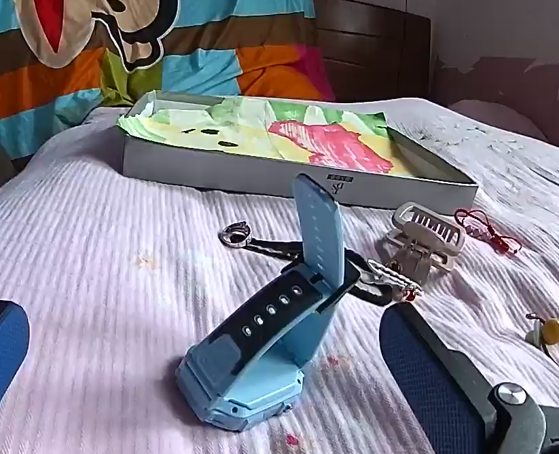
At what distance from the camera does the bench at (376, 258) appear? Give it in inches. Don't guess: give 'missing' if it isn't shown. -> missing
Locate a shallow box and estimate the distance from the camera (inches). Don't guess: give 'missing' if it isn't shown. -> (279, 174), 13.4 inches
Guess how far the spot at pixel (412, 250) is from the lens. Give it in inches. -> 11.9 inches
